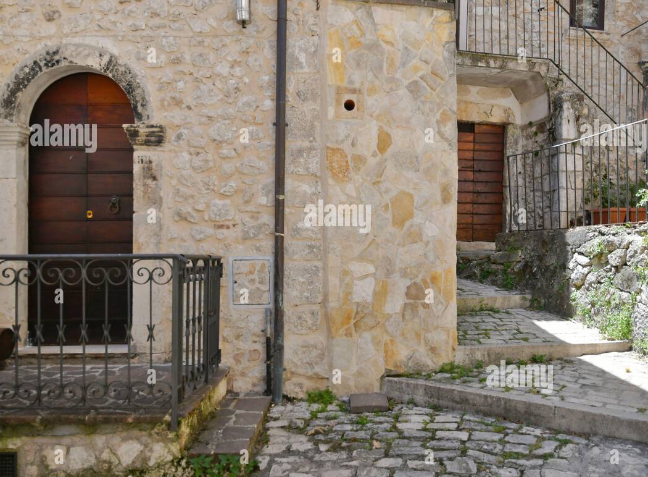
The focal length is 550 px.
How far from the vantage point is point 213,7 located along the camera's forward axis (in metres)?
4.94

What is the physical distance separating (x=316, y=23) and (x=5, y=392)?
148 inches

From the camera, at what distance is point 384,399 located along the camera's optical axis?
181 inches

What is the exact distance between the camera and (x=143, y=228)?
4839 mm

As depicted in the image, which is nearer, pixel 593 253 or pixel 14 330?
pixel 14 330

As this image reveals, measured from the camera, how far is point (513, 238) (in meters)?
7.64

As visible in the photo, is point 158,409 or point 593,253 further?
point 593,253

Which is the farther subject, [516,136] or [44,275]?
[516,136]

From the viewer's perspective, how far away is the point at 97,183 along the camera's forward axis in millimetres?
5163

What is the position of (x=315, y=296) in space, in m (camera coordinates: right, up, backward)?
(-0.07, -0.52, -4.90)

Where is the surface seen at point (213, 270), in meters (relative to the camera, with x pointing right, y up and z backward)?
(-0.88, -0.25, -4.39)

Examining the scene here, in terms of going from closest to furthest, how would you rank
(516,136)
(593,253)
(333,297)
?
(333,297)
(593,253)
(516,136)

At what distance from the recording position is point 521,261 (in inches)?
292

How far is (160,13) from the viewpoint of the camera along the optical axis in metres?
4.93

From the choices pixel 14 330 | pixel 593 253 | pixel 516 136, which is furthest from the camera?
pixel 516 136

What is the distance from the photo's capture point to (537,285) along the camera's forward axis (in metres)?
7.01

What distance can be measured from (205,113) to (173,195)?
78 centimetres

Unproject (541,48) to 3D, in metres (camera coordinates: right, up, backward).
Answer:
(3.91, 3.41, -9.78)

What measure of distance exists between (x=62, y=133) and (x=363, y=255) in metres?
3.02

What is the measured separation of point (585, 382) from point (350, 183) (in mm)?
2623

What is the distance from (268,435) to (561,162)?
6.53 metres

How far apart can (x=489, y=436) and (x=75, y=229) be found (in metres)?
4.00

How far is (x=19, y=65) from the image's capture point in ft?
16.1
